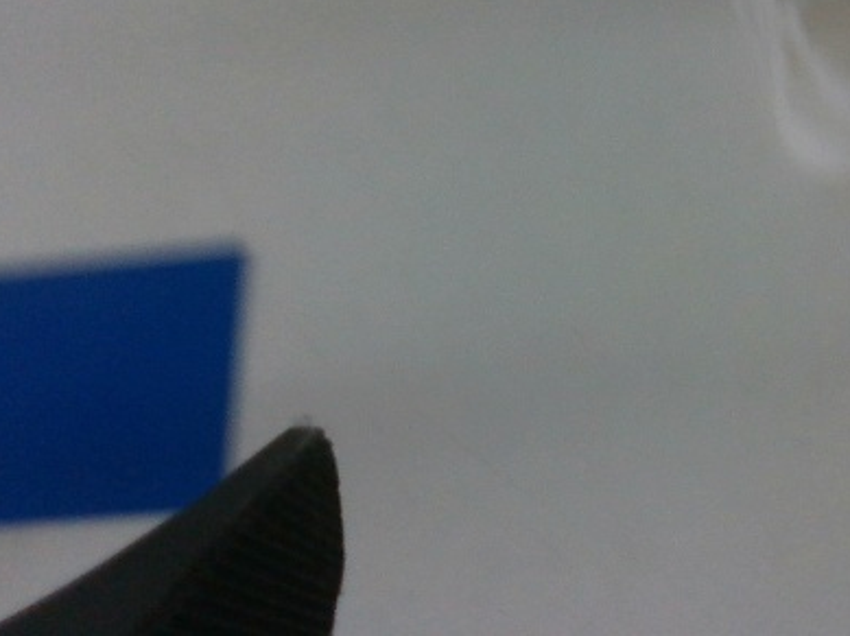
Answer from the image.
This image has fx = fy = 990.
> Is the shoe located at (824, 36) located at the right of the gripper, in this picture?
Yes
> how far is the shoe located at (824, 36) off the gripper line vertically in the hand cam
0.9 in up
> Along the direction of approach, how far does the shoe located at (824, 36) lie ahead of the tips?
9.6 in
